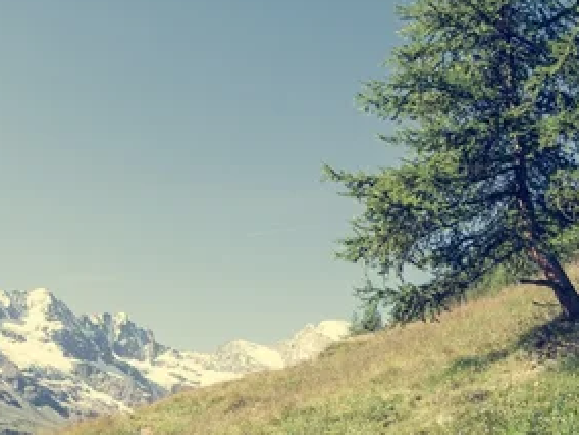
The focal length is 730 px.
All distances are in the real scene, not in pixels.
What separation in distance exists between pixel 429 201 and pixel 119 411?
54.6ft

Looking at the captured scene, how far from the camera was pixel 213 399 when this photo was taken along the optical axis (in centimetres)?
2822

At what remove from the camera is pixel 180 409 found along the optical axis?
90.7ft

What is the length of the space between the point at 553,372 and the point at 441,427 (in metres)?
3.26

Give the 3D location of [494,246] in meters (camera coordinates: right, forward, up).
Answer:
(5.47, 20.96, -0.73)

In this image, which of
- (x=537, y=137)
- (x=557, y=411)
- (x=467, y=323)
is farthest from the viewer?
(x=467, y=323)

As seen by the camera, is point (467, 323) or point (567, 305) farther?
point (467, 323)

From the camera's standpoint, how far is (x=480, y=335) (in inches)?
984

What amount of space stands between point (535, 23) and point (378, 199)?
6.79 meters

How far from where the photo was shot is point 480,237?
68.5 ft

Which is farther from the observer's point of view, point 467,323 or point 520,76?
point 467,323

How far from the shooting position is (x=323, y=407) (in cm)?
2189

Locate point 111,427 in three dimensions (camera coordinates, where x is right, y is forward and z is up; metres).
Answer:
(-6.37, 25.70, -7.45)

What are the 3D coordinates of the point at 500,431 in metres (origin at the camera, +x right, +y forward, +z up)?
(4.38, 16.68, -4.51)

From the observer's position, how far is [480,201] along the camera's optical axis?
20680mm

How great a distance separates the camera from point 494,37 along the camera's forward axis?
21.2 meters

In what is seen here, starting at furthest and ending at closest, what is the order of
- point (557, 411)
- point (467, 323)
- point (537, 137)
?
point (467, 323)
point (537, 137)
point (557, 411)

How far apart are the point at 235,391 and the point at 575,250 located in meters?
14.2

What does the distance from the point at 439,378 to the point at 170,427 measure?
9.26 meters

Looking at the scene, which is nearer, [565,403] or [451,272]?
[565,403]

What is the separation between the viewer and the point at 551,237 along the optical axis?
19035 mm

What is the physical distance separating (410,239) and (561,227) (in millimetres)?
3634

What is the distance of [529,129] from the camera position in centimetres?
1937
